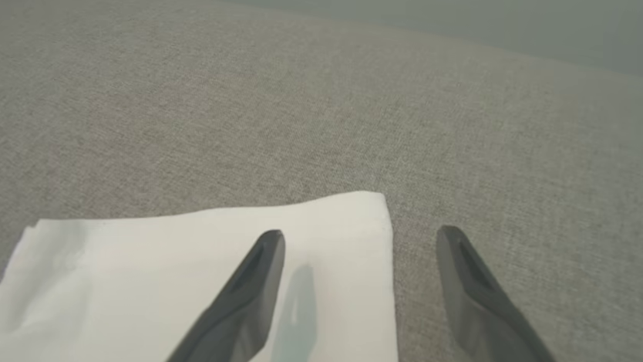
**Question:** How far back from the lens is the surface at (66, 28)? Reply in plain English.
**Answer:** 30.4 centimetres or so.

**Question:** How far back from the lens is the surface at (594, 79)? Reply in plain English.
**Answer:** 17.1 centimetres or so.

**Question:** How far back from the lens is the surface at (202, 206)? Reply in plain English.
**Answer:** 15.5 centimetres or so.

**Question:** How far back from the lens is the surface at (361, 176)? Reply in plain English.
**Answer:** 15.1 centimetres or so.

**Question:** How far back from the lens is the surface at (13, 99)? Reply in plain English.
**Answer:** 24.2 centimetres or so.

**Question:** How far back from the lens is the surface at (465, 276)? Reply in plain English.
**Answer:** 8.2 centimetres or so.

**Question:** I'm checking: the surface at (173, 172) further than 24 centimetres from the camera?
**Answer:** No

**Question:** How far apart are the surface at (202, 206) and the surface at (361, 176) in real space, point to point? Reply in plain English.
**Answer:** roughly 6.4 centimetres

